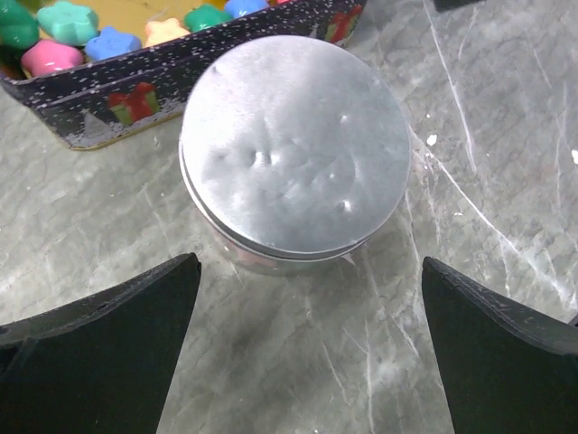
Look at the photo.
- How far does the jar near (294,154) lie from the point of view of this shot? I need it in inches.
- approx. 5 in
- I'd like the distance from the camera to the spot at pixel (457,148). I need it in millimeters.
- approx. 226 mm
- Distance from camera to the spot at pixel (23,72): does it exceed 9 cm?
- yes
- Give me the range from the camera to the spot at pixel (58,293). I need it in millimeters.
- approx. 176 mm
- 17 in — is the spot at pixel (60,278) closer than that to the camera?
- yes
